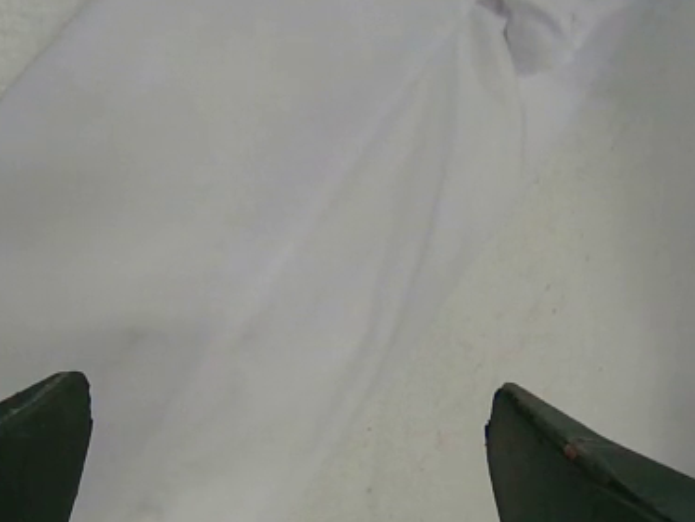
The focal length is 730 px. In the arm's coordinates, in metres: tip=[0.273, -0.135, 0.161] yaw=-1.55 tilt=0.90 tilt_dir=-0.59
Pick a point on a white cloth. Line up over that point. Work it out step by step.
White cloth: at (225, 199)
Going straight down, the gripper lands at: (64, 295)
Offset right in the picture ≈ 0.068 m
Offset up in the picture ≈ 0.033 m
Picture right, in the arm's axes = (cos(yaw), sin(yaw)) = (cos(-1.55), sin(-1.55)) = (0.021, -1.000)
Picture up, in the arm's axes = (-sin(yaw), cos(yaw)) = (1.000, 0.021)
Move = offset right × picture right + offset up × picture up = 0.068 × (0.021, -1.000) + 0.033 × (1.000, 0.021) = (0.034, -0.067) m
New position = tip + move = (0.273, -0.135) + (0.034, -0.067) = (0.307, -0.202) m
Distance to move = √(0.034² + (-0.067)²) = 0.075 m
Already lined up (within 0.02 m)? 0.075 ≥ 0.02, so no
